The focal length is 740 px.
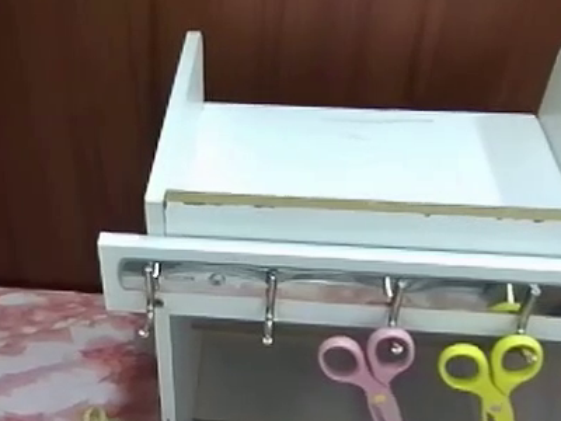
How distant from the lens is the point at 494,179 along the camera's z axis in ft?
2.051

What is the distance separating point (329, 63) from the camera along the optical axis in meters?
0.762

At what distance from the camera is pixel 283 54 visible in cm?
76.0

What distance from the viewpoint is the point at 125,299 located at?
19.07 inches

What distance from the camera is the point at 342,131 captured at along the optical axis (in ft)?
2.199

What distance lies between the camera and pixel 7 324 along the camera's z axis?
2.929 feet

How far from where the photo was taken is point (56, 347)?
2.857ft

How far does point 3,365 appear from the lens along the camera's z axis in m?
0.838

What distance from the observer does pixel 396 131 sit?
678 mm
